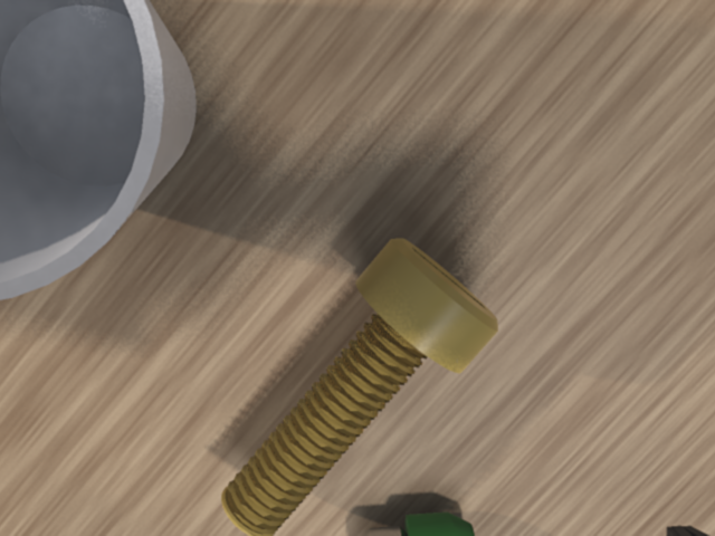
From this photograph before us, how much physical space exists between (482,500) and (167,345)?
0.366 ft

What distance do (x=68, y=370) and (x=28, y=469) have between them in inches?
1.38

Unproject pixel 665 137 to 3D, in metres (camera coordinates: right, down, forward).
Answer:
(0.091, -0.038, 0.186)

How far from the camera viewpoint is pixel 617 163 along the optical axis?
0.613 feet

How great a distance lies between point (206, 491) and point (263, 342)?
0.053m

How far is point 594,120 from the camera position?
0.604ft

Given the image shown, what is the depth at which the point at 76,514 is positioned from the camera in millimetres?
207

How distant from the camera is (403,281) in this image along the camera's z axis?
159 mm

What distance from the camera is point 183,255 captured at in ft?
0.625

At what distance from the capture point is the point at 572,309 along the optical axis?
19.6 cm

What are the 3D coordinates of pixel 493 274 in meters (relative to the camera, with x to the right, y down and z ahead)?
(0.041, 0.002, 0.193)

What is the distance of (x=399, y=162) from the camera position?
18.6cm

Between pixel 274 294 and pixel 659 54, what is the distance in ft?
0.431

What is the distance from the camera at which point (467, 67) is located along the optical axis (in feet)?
0.592
